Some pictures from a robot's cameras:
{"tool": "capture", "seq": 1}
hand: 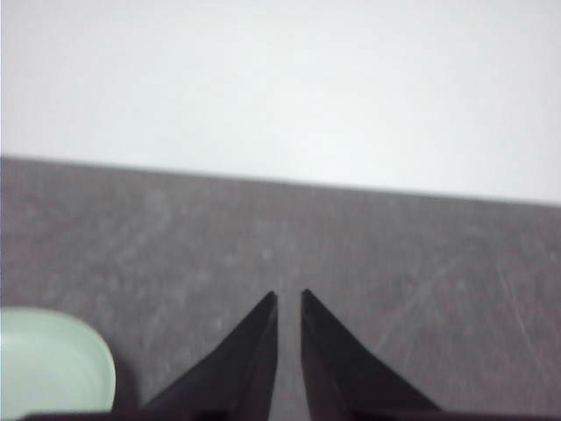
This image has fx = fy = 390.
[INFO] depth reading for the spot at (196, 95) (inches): 26.6
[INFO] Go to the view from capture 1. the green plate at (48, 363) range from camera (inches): 11.8
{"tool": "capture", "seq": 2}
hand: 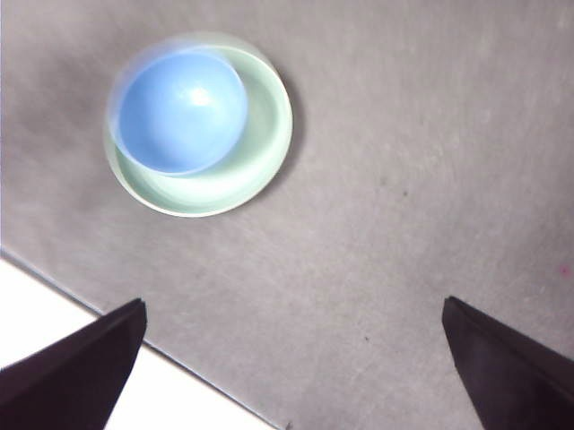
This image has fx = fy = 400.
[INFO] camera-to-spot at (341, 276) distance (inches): 15.8
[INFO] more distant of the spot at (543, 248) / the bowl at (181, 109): bowl at (181, 109)
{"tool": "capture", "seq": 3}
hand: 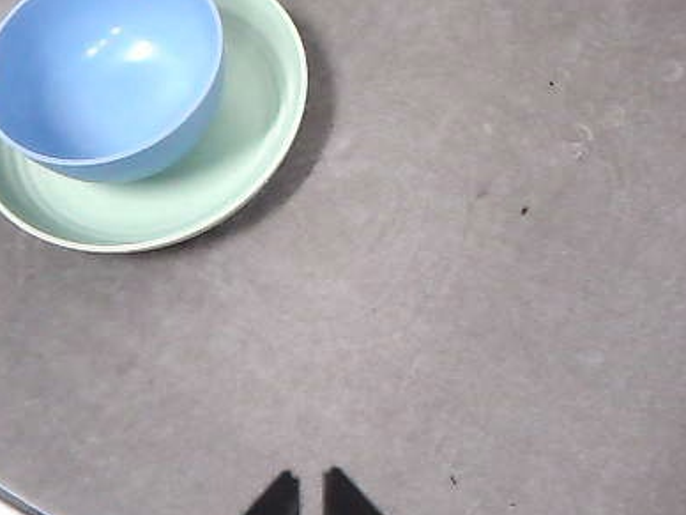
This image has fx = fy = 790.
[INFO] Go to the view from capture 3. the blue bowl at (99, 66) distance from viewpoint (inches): 18.8
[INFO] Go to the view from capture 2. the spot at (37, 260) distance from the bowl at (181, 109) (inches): 9.0
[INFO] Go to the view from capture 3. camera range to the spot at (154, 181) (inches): 18.1
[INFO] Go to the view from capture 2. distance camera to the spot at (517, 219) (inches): 15.6
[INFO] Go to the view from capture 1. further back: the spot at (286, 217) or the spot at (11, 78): spot at (11, 78)
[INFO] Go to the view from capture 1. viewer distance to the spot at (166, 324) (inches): 14.1
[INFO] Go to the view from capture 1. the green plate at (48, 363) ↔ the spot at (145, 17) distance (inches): 21.2
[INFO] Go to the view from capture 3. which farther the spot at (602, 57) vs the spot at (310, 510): spot at (602, 57)
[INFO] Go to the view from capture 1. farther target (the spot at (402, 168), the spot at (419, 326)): spot at (402, 168)
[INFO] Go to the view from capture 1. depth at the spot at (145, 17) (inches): 24.8
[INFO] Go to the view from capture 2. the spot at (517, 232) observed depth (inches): 15.5
